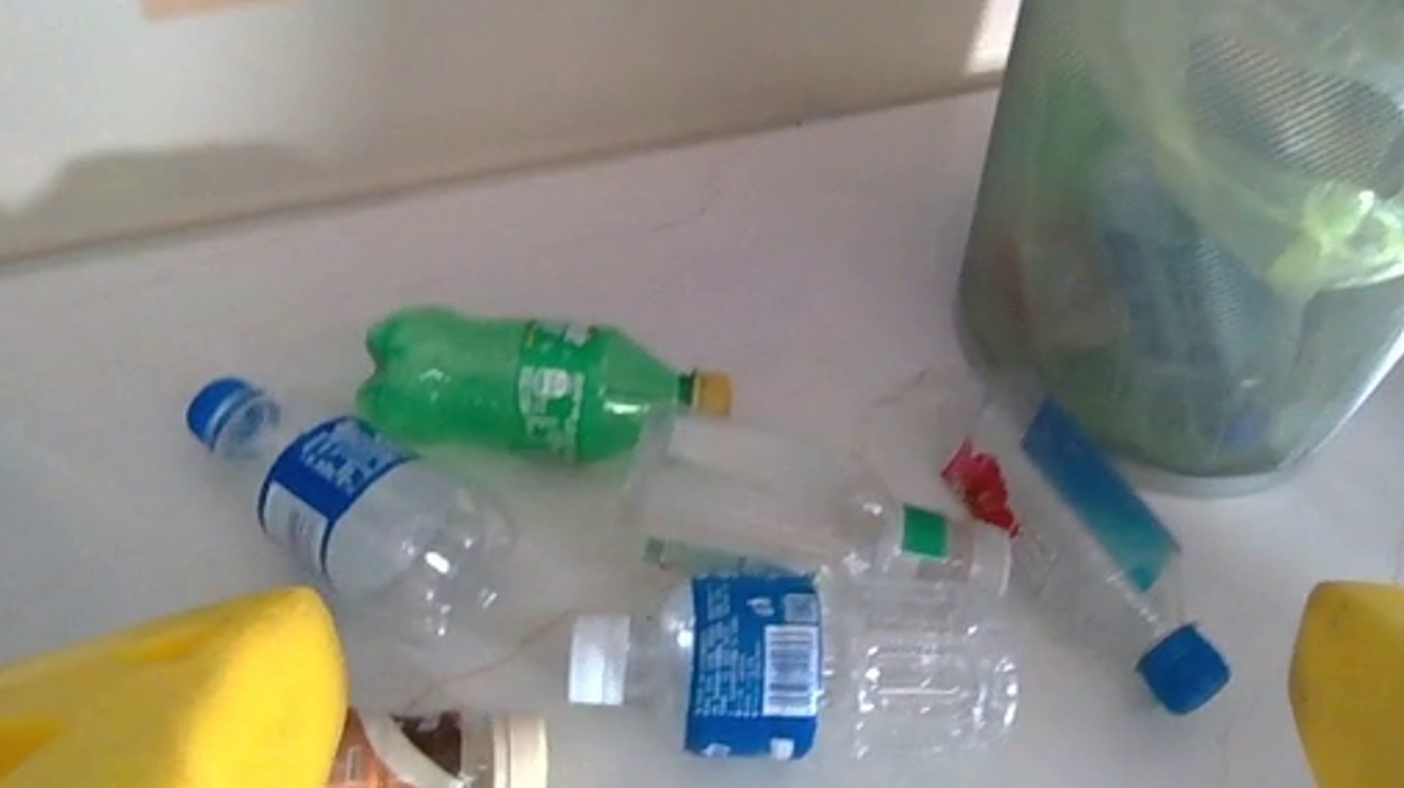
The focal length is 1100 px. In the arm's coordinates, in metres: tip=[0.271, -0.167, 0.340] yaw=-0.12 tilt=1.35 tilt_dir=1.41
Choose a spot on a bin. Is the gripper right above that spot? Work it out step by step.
Bin: at (1297, 129)
Going straight down, the gripper lands: below the image
Offset right in the image ≈ 0.190 m
Offset up in the image ≈ 0.271 m
Image right, in the arm's axes = (cos(yaw), sin(yaw)) = (cos(-0.12), sin(-0.12)) = (0.993, -0.120)
Image up, in the arm's axes = (-sin(yaw), cos(yaw)) = (0.120, 0.993)
Move = offset right × image right + offset up × image up = 0.190 × (0.993, -0.120) + 0.271 × (0.120, 0.993) = (0.221, 0.246) m
Goal = tip + move = (0.271, -0.167) + (0.221, 0.246) = (0.492, 0.079) m
Length of the move = √(0.221² + 0.246²) = 0.331 m
Lined up (within 0.02 m)? 0.331 ≥ 0.02, so no
